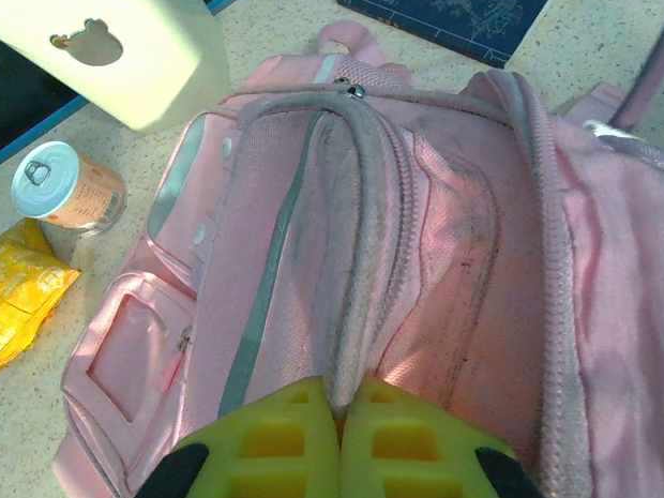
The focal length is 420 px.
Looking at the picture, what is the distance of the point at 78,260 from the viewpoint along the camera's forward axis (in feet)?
1.372

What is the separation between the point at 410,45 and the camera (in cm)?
38.1

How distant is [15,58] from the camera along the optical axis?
17.59 inches

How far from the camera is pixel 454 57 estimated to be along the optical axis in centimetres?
36.5

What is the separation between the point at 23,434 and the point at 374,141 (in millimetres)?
459

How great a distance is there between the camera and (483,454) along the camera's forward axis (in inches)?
2.37

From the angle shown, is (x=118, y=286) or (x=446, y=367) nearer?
(x=446, y=367)

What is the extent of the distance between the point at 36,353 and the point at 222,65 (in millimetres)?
341

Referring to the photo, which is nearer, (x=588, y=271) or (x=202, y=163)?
(x=588, y=271)

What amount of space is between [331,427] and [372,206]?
4.3cm

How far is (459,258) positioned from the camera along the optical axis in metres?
0.105

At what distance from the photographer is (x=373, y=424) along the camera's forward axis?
0.069m

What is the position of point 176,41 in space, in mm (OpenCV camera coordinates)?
(-138, -185, 367)

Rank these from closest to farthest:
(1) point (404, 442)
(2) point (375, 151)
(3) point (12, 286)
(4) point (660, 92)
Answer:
(1) point (404, 442), (2) point (375, 151), (4) point (660, 92), (3) point (12, 286)

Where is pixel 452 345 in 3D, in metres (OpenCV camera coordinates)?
(0.030, 0.024, 0.104)

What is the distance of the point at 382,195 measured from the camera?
88 mm

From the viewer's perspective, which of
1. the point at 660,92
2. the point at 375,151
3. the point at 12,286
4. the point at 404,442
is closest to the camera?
the point at 404,442

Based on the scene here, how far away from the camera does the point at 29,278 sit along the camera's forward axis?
0.372 meters

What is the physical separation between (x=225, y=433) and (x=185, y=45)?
0.397 meters

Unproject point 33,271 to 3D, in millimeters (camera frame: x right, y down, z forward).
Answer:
(-270, 20, 375)

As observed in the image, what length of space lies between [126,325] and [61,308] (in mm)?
138

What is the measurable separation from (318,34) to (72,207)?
0.285 m

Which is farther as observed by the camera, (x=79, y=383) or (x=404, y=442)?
(x=79, y=383)
